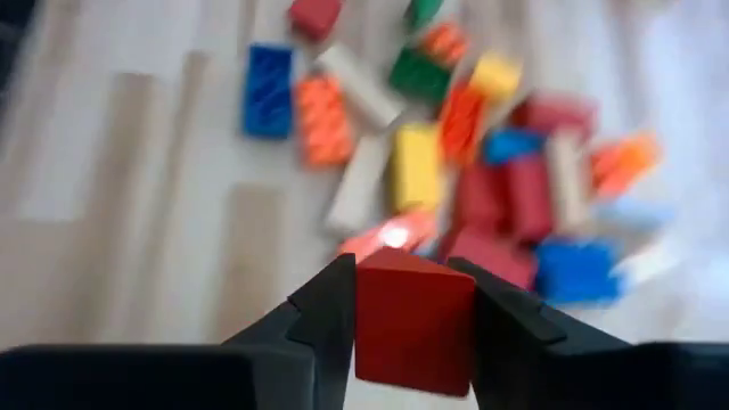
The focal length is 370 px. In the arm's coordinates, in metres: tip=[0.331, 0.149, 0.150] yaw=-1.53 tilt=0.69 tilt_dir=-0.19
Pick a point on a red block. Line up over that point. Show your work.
Red block: pixel (412, 319)
Spot straight below the gripper: (406, 270)
Offset right in the picture: about -0.004 m
Offset up in the picture: about -0.014 m
Picture right, in the arm's axes = (cos(yaw), sin(yaw)) = (cos(-1.53), sin(-1.53)) = (0.041, -0.999)
Picture up, in the arm's axes = (-sin(yaw), cos(yaw)) = (0.999, 0.041)
Move = offset right * picture right + offset up * picture up = -0.004 * (0.041, -0.999) + (-0.014) * (0.999, 0.041) = (-0.014, 0.003) m
Target = tip + move = (0.331, 0.149) + (-0.014, 0.003) = (0.317, 0.152) m
Distance to move = sqrt((-0.014)^2 + 0.003^2) = 0.014 m
Already lined up (within 0.02 m)? 0.014 < 0.02, so yes
